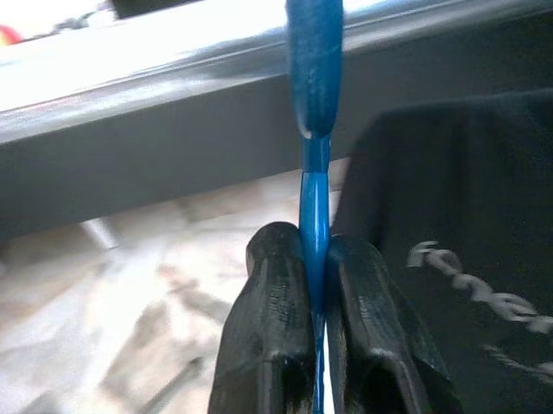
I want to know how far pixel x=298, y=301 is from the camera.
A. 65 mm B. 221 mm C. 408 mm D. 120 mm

A. 65 mm

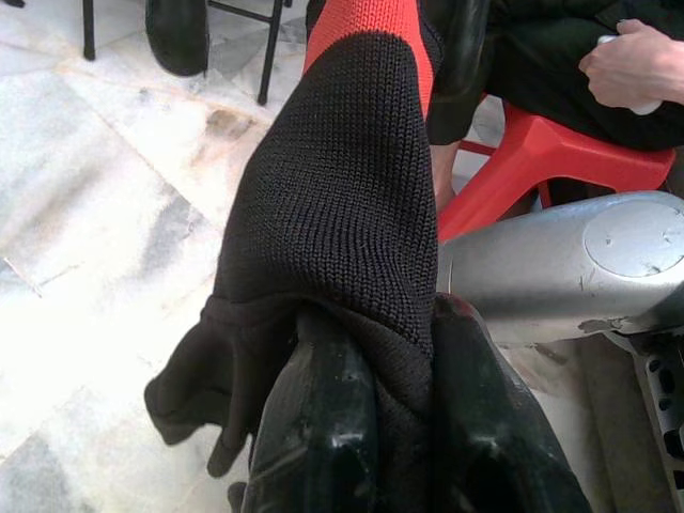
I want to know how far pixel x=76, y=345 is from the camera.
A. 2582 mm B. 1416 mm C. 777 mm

C. 777 mm

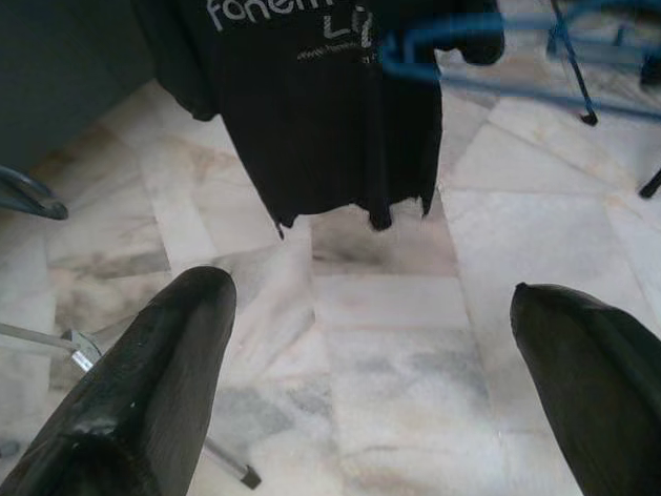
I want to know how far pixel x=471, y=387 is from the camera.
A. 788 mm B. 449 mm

A. 788 mm

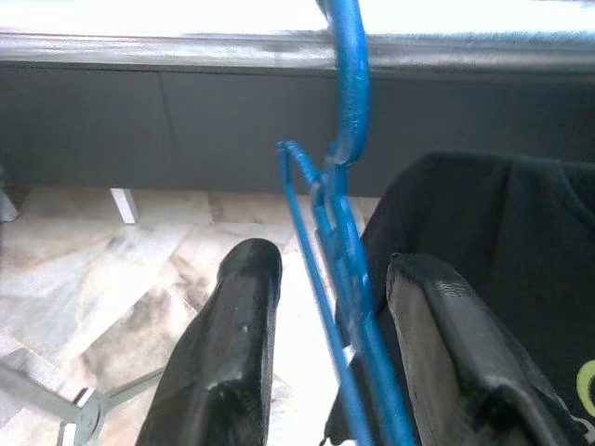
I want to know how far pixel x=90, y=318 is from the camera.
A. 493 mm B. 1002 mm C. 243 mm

B. 1002 mm

